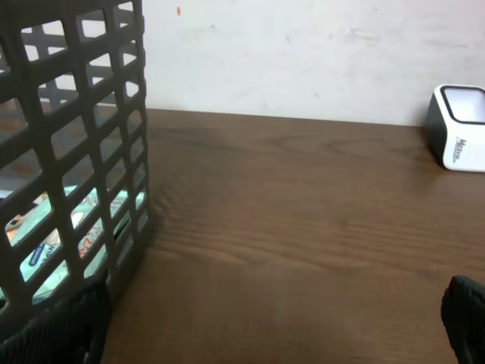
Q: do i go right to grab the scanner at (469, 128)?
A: Yes
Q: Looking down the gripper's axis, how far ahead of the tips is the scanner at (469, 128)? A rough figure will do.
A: Something like 14 in.
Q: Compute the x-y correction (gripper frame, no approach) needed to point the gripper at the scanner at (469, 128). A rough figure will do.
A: Move the gripper 10 in right and 3 in down.
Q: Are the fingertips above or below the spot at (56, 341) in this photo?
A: The fingertips appear above the spot at (56, 341) in the photo.
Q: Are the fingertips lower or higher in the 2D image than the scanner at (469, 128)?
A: In the 2D image, the fingertips appear lower than the scanner at (469, 128).
